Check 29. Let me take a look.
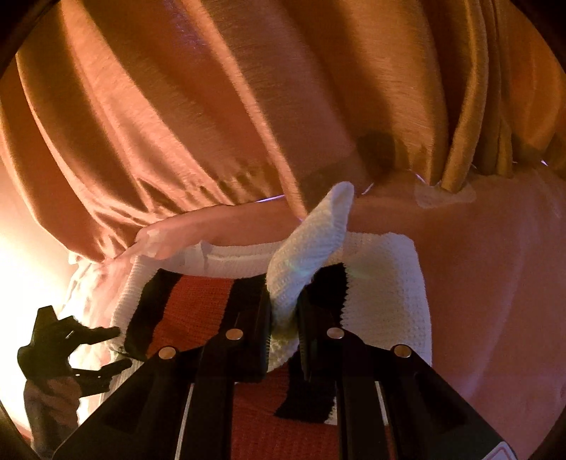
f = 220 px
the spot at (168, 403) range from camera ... 4 centimeters
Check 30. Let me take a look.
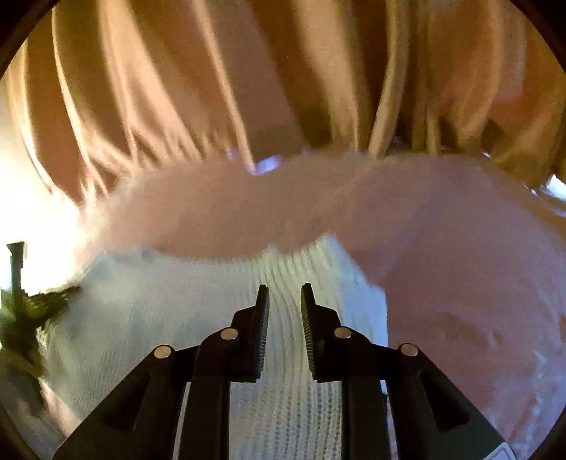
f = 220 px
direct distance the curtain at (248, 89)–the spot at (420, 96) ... 28 centimeters
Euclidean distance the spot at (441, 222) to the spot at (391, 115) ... 18 centimeters
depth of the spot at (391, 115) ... 28 centimeters
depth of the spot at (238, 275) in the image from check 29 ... 30 centimeters
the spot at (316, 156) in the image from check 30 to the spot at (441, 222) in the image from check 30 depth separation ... 14 centimeters
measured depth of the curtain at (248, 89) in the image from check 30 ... 27 centimeters
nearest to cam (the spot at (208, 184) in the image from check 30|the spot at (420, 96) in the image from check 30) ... the spot at (420, 96) in the image from check 30
